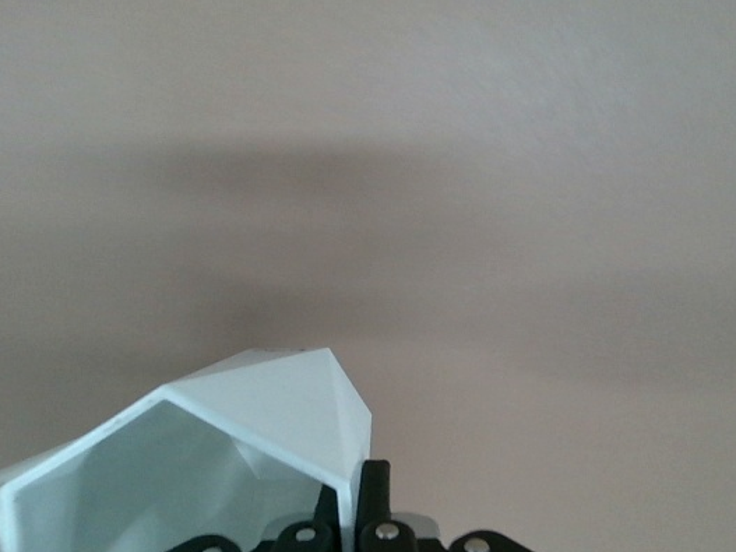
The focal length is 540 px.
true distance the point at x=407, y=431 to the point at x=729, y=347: 22.8 centimeters
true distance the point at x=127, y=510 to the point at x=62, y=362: 27.8 centimeters
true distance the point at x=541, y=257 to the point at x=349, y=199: 12.9 centimeters
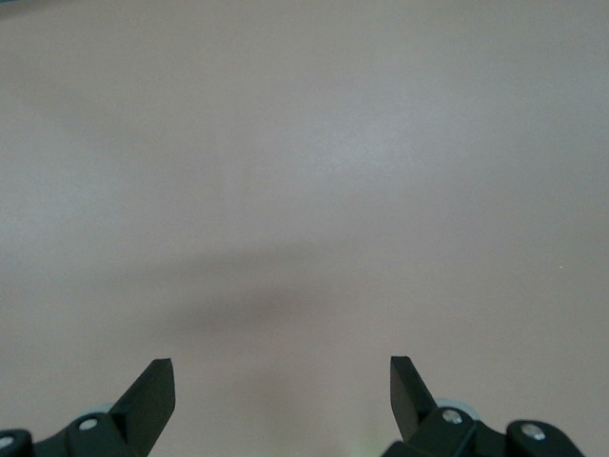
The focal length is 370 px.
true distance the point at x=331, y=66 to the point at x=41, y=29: 50.6 centimeters
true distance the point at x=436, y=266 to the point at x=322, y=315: 22.3 centimeters
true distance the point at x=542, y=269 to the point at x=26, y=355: 97.3 centimeters
